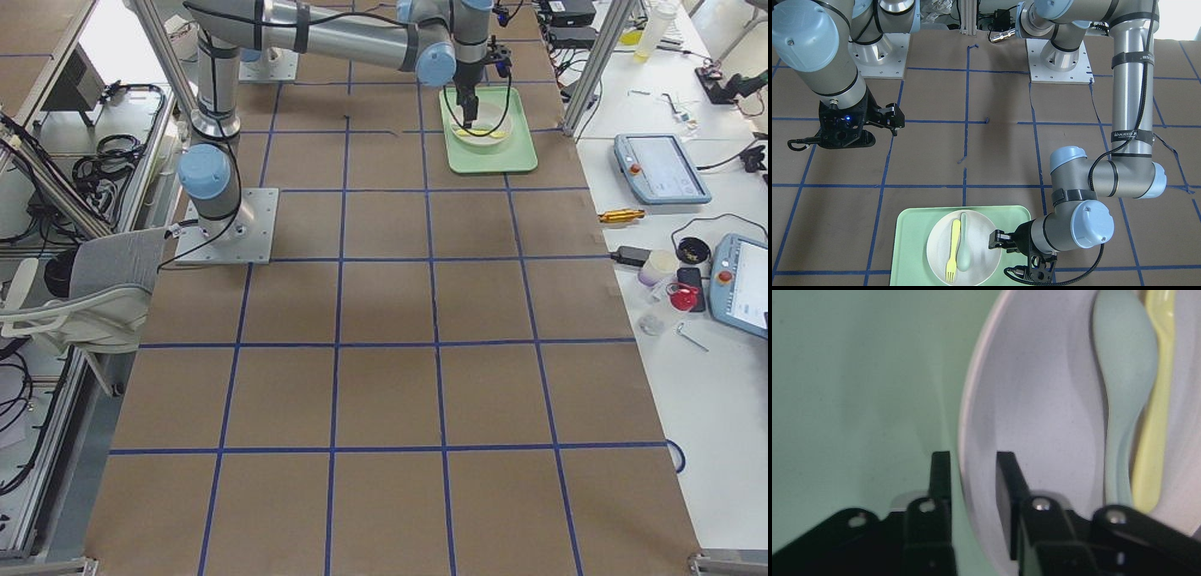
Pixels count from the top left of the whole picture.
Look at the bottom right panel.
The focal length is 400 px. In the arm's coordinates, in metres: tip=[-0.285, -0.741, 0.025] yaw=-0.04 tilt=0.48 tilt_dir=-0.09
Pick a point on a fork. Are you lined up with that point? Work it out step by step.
Fork: pixel (1164, 349)
Where the gripper would land: (975, 476)
Gap right in the picture: about 0.111 m
Gap up in the picture: about 0.042 m
Picture right, in the arm's axes = (cos(yaw), sin(yaw)) = (cos(-0.04), sin(-0.04)) = (0.999, -0.040)
Picture up, in the arm's axes = (-sin(yaw), cos(yaw)) = (0.040, 0.999)
Move = gap right * picture right + gap up * picture up = 0.111 * (0.999, -0.040) + 0.042 * (0.040, 0.999) = (0.113, 0.038) m
Target = tip + move = (-0.285, -0.741) + (0.113, 0.038) = (-0.172, -0.703) m
Distance to move = sqrt(0.113^2 + 0.038^2) = 0.119 m
Lined up (within 0.02 m)? 0.119 >= 0.02, so no
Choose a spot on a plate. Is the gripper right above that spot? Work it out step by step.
Plate: pixel (1034, 399)
Where the gripper would land: (975, 476)
Gap right in the picture: about 0.038 m
Gap up in the picture: about 0.025 m
Picture right, in the arm's axes = (cos(yaw), sin(yaw)) = (cos(-0.04), sin(-0.04)) = (0.999, -0.040)
Picture up, in the arm's axes = (-sin(yaw), cos(yaw)) = (0.040, 0.999)
Move = gap right * picture right + gap up * picture up = 0.038 * (0.999, -0.040) + 0.025 * (0.040, 0.999) = (0.039, 0.023) m
Target = tip + move = (-0.285, -0.741) + (0.039, 0.023) = (-0.246, -0.718) m
Distance to move = sqrt(0.039^2 + 0.023^2) = 0.045 m
Lined up (within 0.02 m)? 0.045 >= 0.02, so no
